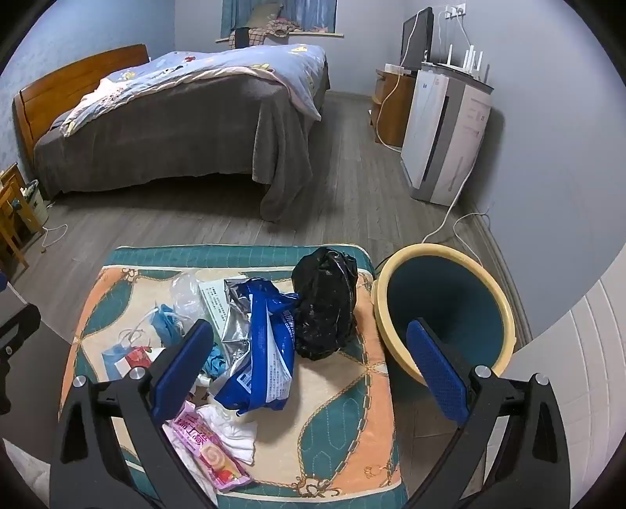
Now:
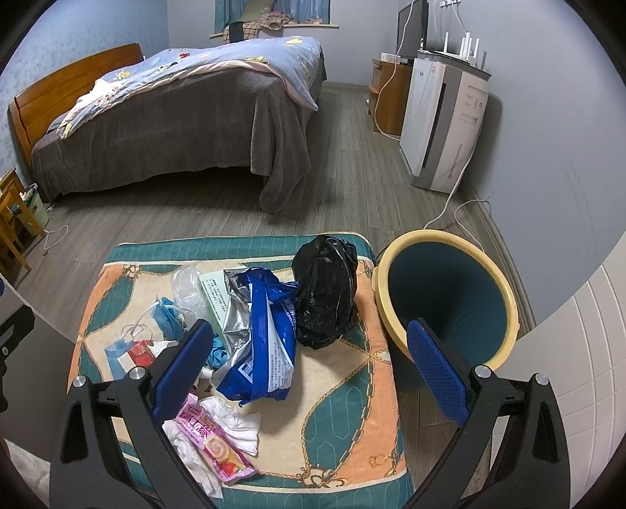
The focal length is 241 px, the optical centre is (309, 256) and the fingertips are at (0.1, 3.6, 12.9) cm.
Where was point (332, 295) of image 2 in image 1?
[332, 308]
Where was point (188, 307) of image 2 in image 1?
[187, 315]
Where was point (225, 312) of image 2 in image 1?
[224, 322]
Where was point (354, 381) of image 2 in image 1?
[351, 392]
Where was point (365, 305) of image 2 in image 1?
[363, 318]
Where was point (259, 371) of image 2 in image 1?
[258, 381]
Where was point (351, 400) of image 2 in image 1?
[348, 411]
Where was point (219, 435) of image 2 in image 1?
[215, 443]
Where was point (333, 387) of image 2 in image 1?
[330, 398]
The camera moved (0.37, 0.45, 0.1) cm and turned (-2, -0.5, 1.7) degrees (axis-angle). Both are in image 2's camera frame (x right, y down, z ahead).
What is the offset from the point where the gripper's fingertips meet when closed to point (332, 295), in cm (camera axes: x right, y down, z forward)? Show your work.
Match in image 1: (332, 308)
Lens distortion: small
Corrected for the turn = (332, 308) rotated by (2, 0.5, -1.7) degrees = (335, 299)
Parallax in y = 299 - 295 = 4 px, too small to triangulate
Depth ~ 26.0 cm
Right of the camera = (x - centre x) * depth / focal length = (332 - 309) * 26.0 / 241 = 2.5 cm
Down from the camera = (y - centre y) * depth / focal length = (295 - 256) * 26.0 / 241 = 4.2 cm
Offset = (right, down, depth) - fingertips = (2.5, 4.2, 26.0) - (0.1, 3.6, 12.9) = (2.4, 0.6, 13.1) cm
If I closed now, would that point be between the fingertips? no
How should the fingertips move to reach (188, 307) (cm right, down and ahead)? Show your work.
Match in image 1: (187, 315)
Lens distortion: too large to triangulate
Depth ~ 27.6 cm
Right of the camera ~ -15.5 cm
Down from the camera ~ 6.5 cm
Offset = (right, down, depth) - fingertips = (-15.5, 6.5, 27.6) - (0.1, 3.6, 12.9) = (-15.6, 2.9, 14.7) cm
If I closed now, would that point be between the fingertips? no
